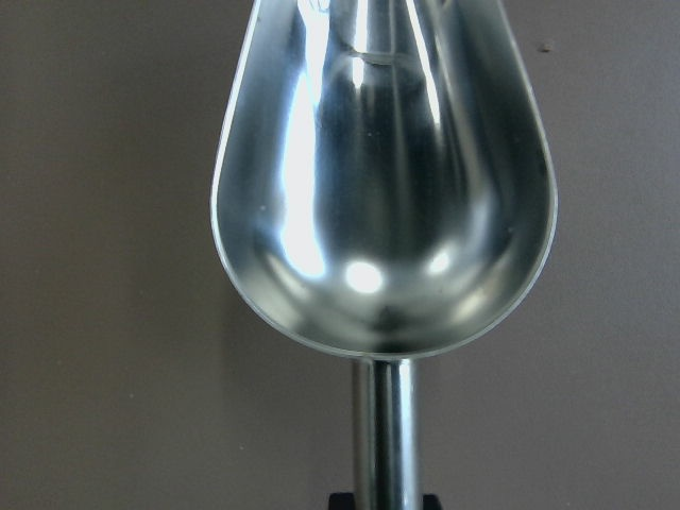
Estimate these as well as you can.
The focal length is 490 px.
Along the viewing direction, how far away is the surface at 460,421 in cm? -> 22.4
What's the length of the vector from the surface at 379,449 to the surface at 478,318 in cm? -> 4.5
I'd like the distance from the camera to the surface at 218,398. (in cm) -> 22.6
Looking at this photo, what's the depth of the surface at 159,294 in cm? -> 22.7
